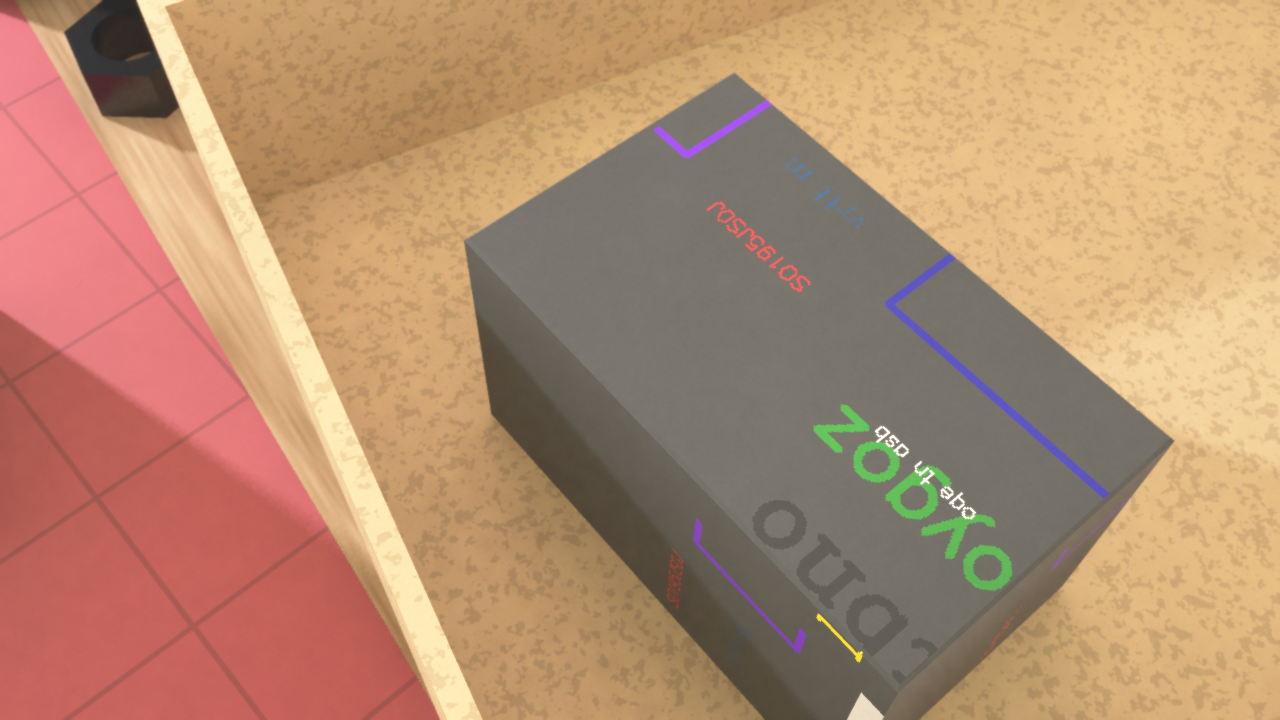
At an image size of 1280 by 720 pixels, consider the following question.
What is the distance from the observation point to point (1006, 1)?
39.7 cm

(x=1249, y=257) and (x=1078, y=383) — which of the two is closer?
(x=1078, y=383)

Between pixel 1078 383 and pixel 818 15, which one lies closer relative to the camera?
pixel 1078 383

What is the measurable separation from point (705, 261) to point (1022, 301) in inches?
4.76

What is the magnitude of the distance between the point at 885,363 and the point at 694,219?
49 mm

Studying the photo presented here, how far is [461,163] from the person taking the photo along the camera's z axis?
0.358m

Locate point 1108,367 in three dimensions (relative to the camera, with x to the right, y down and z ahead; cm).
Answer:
(11.9, 0.2, 32.6)

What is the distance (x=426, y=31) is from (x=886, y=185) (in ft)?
0.430

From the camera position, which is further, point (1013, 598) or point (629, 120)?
point (629, 120)

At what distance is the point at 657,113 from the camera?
0.370 meters

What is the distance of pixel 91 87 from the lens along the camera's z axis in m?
0.359

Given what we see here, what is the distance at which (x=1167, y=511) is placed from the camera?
1.001 feet

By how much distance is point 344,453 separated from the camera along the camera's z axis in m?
0.228

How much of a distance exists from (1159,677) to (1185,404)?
0.240 feet

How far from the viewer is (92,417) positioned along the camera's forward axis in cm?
31.8

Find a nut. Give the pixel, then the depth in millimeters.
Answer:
(115, 79), 356 millimeters

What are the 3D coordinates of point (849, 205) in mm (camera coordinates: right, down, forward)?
(43, -31, 262)

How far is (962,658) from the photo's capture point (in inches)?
9.67
